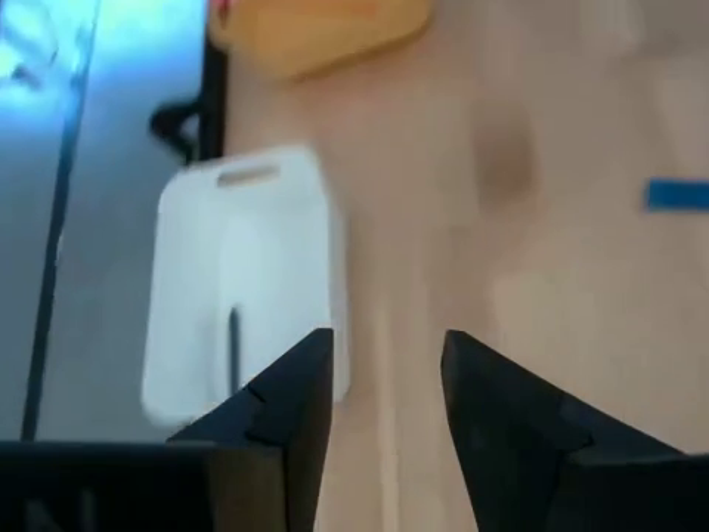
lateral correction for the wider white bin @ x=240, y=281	Left.
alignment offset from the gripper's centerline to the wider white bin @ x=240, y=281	10.8 centimeters left, 10.2 centimeters down.
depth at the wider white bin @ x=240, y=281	43.5 centimeters.
